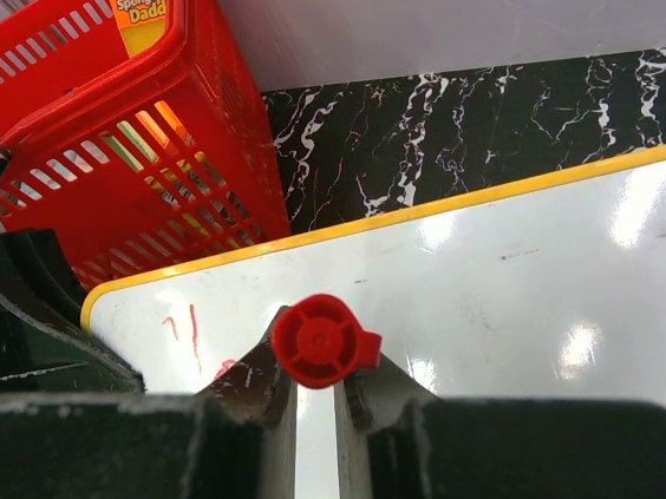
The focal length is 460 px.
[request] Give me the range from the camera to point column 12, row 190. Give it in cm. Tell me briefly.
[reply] Its depth is about 33.1 cm.
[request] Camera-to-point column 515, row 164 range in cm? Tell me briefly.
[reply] The camera is 43.0 cm from point column 515, row 164.
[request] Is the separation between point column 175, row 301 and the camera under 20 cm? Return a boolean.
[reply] false
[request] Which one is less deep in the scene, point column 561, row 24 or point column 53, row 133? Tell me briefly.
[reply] Point column 53, row 133 is the nearer one.
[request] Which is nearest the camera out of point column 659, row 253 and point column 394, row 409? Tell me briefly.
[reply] Point column 394, row 409 is nearer the lens.
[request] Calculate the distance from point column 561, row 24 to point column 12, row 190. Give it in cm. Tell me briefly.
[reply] Best guess: 50.3 cm.
